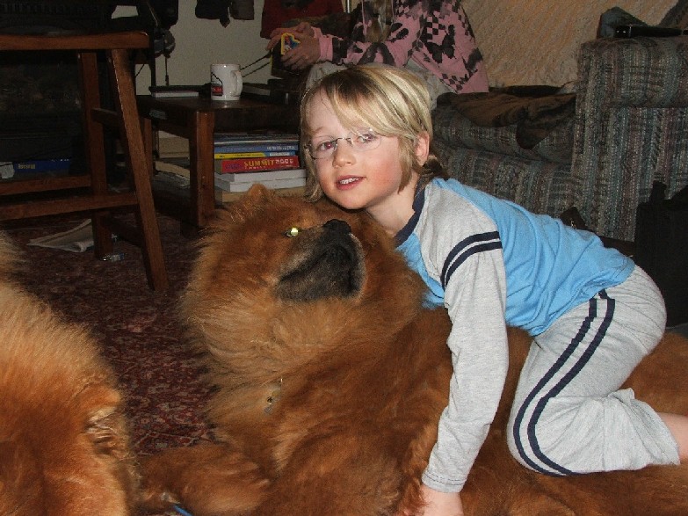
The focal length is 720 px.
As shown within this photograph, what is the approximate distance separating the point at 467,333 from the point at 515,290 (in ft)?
0.92

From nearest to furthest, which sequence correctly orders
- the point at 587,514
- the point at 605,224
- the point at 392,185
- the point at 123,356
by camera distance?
the point at 587,514, the point at 392,185, the point at 123,356, the point at 605,224

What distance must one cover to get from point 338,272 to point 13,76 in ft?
13.4

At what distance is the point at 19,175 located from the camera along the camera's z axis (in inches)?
183

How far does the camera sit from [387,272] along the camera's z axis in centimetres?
148

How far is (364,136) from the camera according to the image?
4.99ft

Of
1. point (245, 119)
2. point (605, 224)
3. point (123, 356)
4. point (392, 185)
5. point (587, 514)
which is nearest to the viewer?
point (587, 514)

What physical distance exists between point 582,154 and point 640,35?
51cm

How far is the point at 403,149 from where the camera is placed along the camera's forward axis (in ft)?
5.15

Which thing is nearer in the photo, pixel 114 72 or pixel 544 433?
pixel 544 433

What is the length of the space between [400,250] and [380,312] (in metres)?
0.17

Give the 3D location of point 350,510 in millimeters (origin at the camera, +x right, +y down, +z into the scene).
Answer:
(11, 442, 1265)

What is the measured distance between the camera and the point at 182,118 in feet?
10.9

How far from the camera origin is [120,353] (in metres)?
2.28

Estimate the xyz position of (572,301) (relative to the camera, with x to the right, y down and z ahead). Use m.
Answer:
(0.50, 0.10, 1.58)

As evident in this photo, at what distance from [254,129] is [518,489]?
257cm

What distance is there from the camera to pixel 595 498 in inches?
52.4

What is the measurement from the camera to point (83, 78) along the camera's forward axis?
2977 mm

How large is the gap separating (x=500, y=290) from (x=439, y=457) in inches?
13.1

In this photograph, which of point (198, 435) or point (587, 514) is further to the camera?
point (198, 435)

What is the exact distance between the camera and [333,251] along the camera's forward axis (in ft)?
4.84

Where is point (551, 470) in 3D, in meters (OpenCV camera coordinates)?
(0.39, 0.40, 1.35)

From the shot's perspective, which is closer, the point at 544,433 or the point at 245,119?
the point at 544,433
